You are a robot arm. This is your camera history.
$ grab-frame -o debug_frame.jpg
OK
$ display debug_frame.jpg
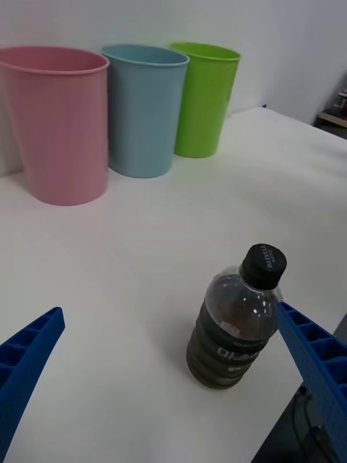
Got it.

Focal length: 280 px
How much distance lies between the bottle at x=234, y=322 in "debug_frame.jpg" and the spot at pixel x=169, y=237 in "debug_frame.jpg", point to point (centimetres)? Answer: 26.6 cm
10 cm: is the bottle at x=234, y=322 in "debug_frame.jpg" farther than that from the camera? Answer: Yes
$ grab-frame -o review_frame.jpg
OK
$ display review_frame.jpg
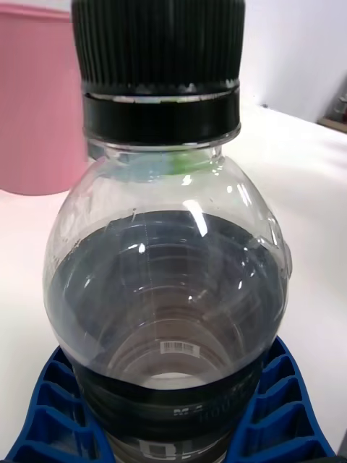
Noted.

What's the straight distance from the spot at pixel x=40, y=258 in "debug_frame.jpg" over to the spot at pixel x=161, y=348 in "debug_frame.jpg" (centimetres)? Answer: 22.5 cm
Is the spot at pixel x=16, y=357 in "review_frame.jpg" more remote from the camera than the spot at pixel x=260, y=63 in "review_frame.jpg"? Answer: No
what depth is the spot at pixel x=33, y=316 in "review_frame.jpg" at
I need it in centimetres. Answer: 26.5 cm
